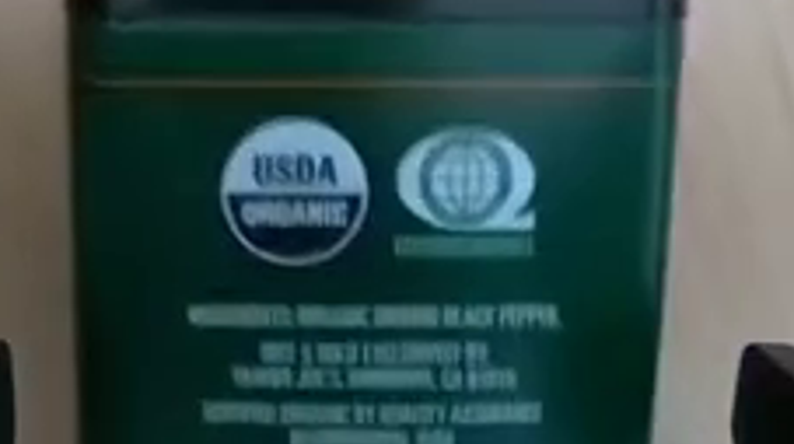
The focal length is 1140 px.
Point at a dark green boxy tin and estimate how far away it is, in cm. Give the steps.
Position in the image: (376, 120)
Opposite edges: (82, 360), (655, 360)
Size in pixels = 655 − 82 = 573 px
Real size ≈ 5.3 cm
Depth = focal length × real size / size in pixels = 1140 × 5.3 / 573 = 10.5 cm
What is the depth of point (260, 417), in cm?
10.5
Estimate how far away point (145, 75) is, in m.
0.099
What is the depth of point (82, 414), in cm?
10.6
